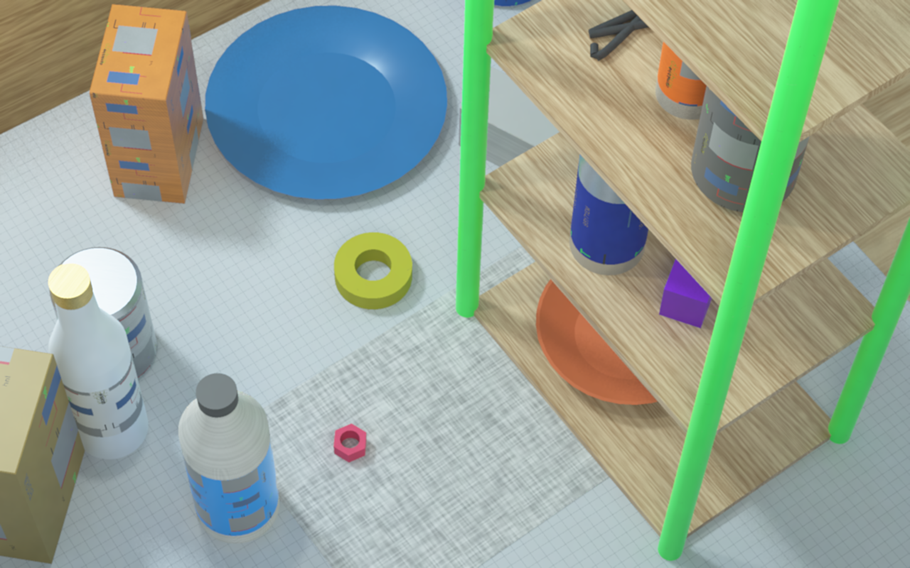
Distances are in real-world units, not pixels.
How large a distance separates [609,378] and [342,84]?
391 mm

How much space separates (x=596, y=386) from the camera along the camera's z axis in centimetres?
160.5

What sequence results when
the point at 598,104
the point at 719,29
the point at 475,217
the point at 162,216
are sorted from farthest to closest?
the point at 162,216, the point at 475,217, the point at 598,104, the point at 719,29

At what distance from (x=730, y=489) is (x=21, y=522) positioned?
1.848 feet

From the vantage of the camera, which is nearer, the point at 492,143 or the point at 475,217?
the point at 475,217

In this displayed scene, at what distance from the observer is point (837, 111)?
110.0 centimetres

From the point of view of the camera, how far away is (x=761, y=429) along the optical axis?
5.264ft

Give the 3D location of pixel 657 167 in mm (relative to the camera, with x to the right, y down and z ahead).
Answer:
(136, -78, 1299)

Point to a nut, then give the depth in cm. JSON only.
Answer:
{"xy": [347, 434], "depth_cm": 159.6}

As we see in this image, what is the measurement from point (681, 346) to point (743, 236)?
29.2cm

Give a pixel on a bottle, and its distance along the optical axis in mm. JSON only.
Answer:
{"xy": [95, 368], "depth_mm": 1468}

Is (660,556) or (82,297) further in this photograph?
(660,556)

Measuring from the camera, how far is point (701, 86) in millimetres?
1290

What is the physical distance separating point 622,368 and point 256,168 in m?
0.38

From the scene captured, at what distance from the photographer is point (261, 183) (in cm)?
171.7

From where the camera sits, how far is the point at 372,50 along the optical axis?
1.81 metres

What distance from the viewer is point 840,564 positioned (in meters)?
1.55

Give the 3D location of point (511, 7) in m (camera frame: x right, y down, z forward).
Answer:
(0.054, -0.264, 1.848)

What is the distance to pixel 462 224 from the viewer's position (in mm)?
1546
